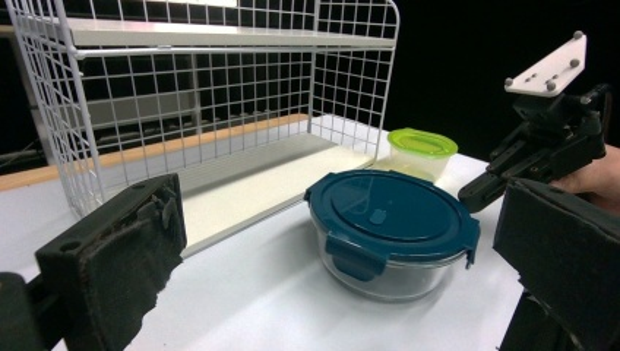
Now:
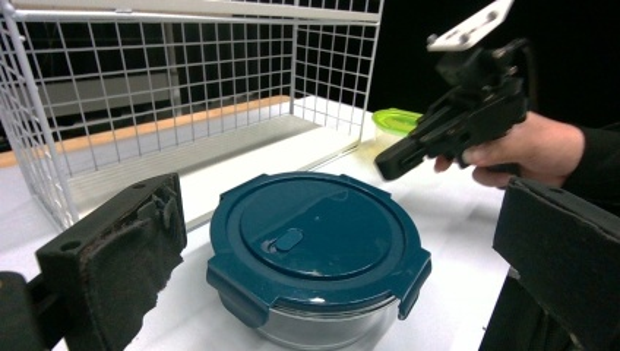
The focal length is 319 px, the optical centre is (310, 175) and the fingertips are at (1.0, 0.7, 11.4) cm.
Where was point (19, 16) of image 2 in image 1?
[80, 56]
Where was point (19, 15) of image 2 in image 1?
[80, 54]
